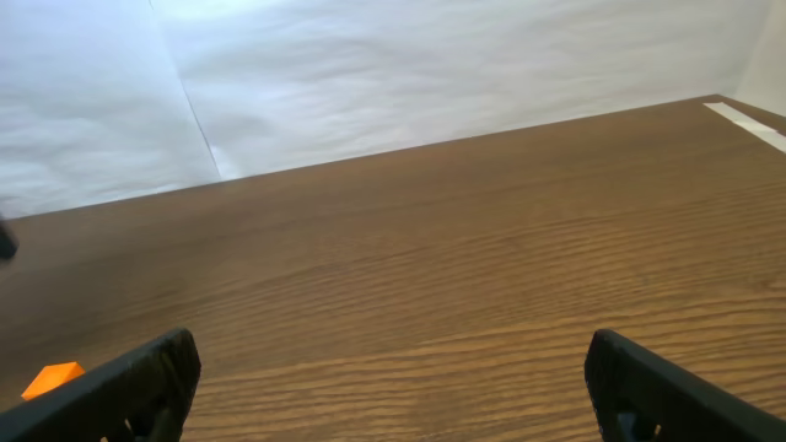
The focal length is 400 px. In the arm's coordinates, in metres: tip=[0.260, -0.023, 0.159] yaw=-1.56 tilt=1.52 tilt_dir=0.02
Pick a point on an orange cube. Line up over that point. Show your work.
Orange cube: at (55, 375)
Where the gripper would land: below the image
Gap right in the image ≈ -0.288 m
Gap up in the image ≈ 0.130 m
Image right, in the arm's axes = (cos(yaw), sin(yaw)) = (cos(-1.56), sin(-1.56)) = (0.011, -1.000)
Image up, in the arm's axes = (-sin(yaw), cos(yaw)) = (1.000, 0.011)
Move = gap right × image right + gap up × image up = -0.288 × (0.011, -1.000) + 0.130 × (1.000, 0.011) = (0.127, 0.289) m
Goal = tip + move = (0.260, -0.023) + (0.127, 0.289) = (0.387, 0.266) m
Distance to move = √(0.127² + 0.289²) = 0.316 m
Lined up to begin with (within 0.02 m)? 0.316 ≥ 0.02, so no
